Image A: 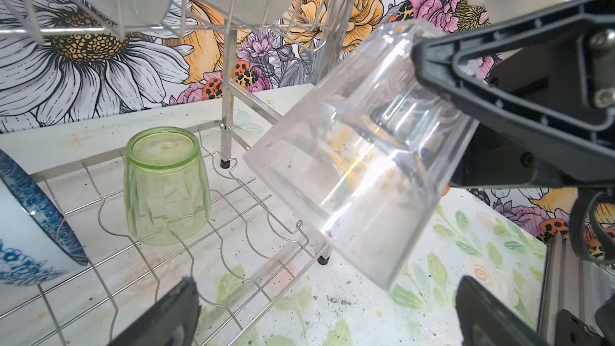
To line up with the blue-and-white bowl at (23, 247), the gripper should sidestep left.
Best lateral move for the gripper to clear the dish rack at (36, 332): right.
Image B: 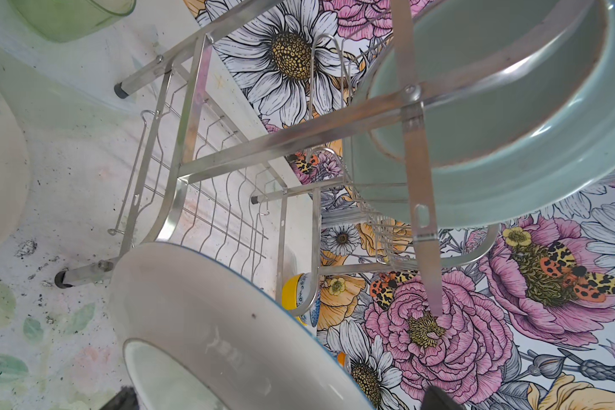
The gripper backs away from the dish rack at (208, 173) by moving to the right.
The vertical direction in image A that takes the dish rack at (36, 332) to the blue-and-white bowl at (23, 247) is up.
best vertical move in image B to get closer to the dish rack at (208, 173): up
